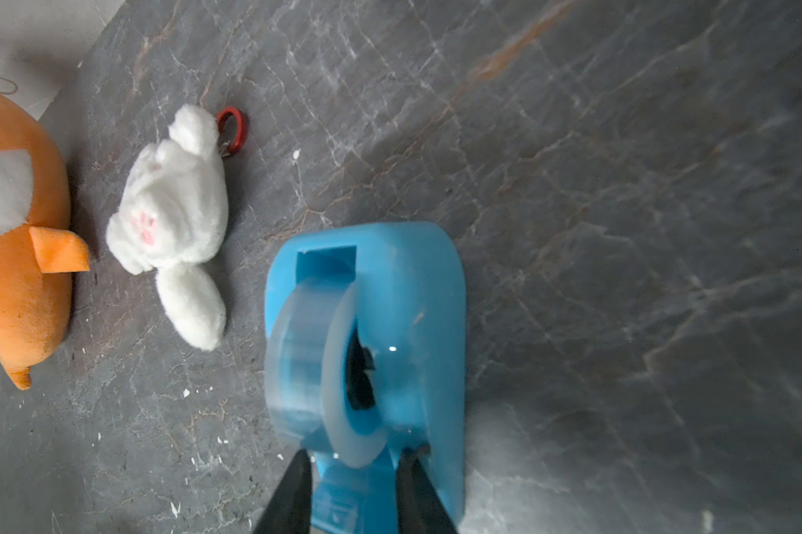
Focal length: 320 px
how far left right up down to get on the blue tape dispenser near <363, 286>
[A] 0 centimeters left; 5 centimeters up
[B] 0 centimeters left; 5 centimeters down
[A] 0 centimeters left; 5 centimeters up
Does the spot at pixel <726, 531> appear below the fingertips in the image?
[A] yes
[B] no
[A] yes
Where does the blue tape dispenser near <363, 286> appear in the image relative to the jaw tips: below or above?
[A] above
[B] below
[A] above
